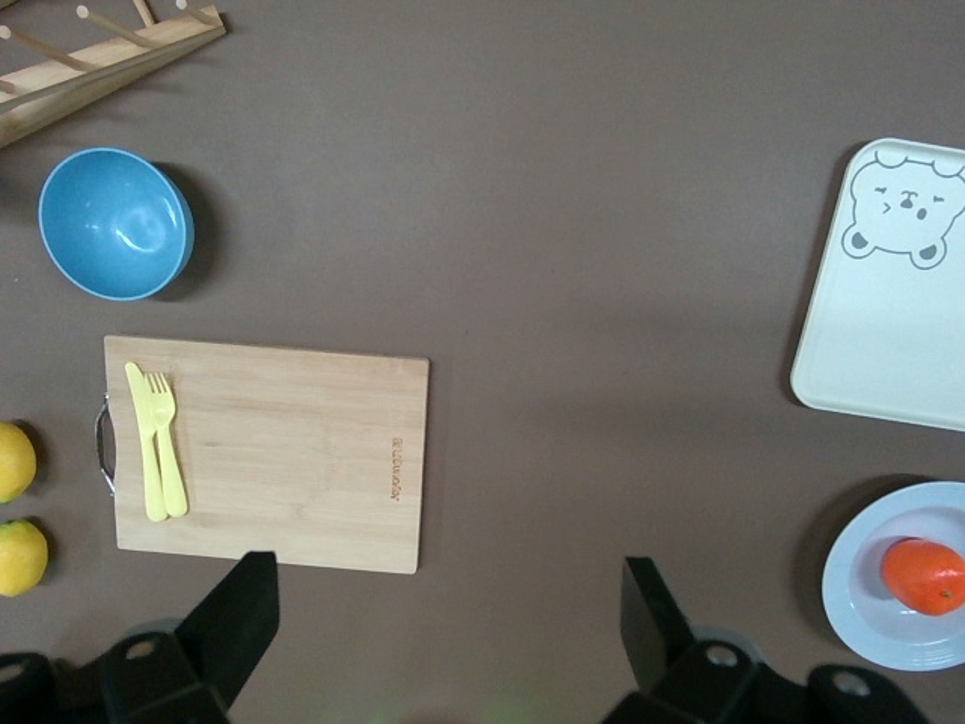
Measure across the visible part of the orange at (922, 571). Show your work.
Actual size ≈ 7.3 cm
Edges: (922, 539), (922, 613)
Size in pixels = 613 - 539 = 74 px
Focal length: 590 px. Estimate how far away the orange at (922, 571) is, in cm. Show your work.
Distance from the camera = focal length × actual size / size in pixels = 590 × 7.3 / 74 = 58.2 cm
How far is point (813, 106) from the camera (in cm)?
54.8
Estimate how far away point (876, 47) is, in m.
0.537
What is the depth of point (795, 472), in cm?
62.3
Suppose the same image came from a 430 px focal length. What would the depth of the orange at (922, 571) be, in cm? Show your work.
Distance from the camera = focal length × actual size / size in pixels = 430 × 7.3 / 74 = 42.4 cm
